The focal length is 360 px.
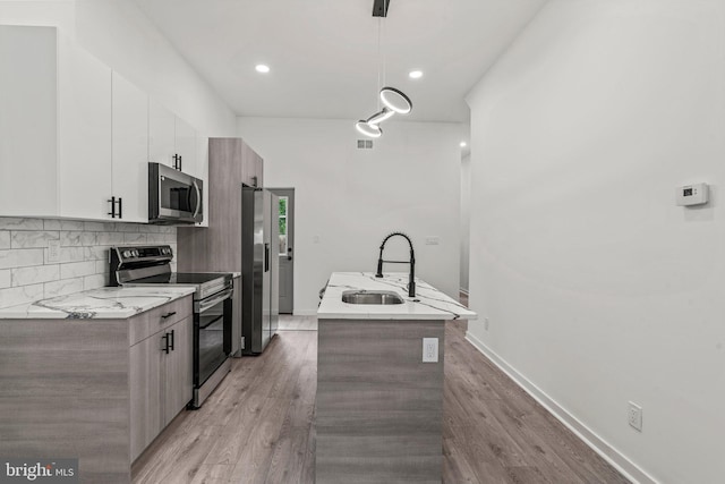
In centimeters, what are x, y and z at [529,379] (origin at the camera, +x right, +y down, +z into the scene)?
(141, 116, 300)

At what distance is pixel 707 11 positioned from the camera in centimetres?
157

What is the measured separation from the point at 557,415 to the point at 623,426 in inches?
24.1

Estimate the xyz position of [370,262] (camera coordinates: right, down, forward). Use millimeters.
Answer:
(135, 324, 5645)

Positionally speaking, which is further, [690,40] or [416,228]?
[416,228]

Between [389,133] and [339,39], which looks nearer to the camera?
[339,39]

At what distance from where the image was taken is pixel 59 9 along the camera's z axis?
6.81 feet

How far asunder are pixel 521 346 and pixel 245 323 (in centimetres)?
274

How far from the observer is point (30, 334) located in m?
1.70

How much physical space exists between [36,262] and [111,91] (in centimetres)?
105

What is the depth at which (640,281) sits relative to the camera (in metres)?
1.91

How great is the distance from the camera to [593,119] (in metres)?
2.28

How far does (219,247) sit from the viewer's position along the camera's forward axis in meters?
3.62

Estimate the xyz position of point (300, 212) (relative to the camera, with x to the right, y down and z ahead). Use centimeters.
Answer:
(-97, -46, 559)

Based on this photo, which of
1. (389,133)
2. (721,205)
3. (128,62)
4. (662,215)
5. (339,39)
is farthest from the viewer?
(389,133)

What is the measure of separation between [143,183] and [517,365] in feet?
11.0

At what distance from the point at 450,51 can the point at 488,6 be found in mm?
708

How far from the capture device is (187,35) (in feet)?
10.8

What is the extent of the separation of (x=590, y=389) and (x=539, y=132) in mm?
1947

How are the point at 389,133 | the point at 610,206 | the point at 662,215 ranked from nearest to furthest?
the point at 662,215
the point at 610,206
the point at 389,133

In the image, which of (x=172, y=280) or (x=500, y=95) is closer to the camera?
(x=172, y=280)

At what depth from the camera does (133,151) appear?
88.6 inches

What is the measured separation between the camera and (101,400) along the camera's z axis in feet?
5.75
